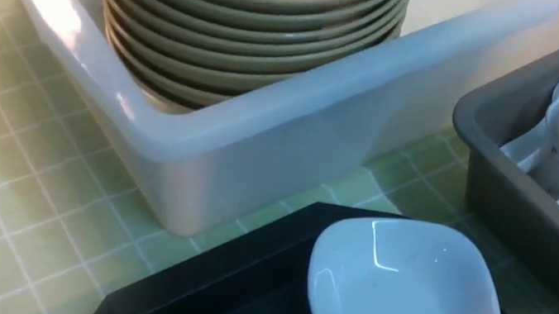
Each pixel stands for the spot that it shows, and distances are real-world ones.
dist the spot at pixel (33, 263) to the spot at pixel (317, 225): 7 inches
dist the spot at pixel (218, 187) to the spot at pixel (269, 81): 3 inches
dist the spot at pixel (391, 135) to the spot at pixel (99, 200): 9 inches
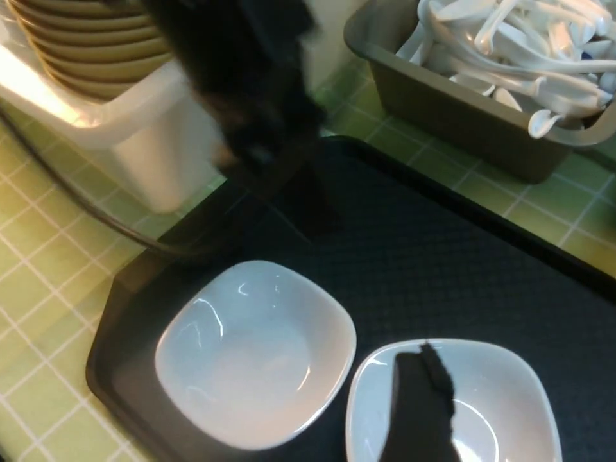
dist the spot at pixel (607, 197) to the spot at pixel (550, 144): 4 inches
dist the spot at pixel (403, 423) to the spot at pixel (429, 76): 15 inches
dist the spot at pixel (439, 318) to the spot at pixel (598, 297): 4 inches
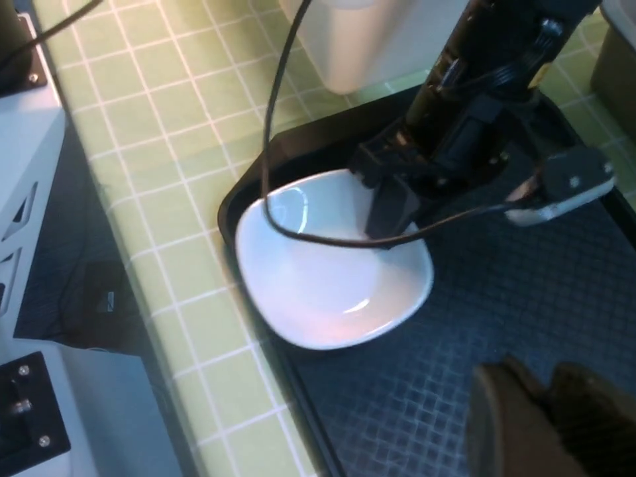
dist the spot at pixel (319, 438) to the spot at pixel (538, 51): 10 inches
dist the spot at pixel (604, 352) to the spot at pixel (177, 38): 16 inches
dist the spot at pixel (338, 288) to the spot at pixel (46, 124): 10 inches
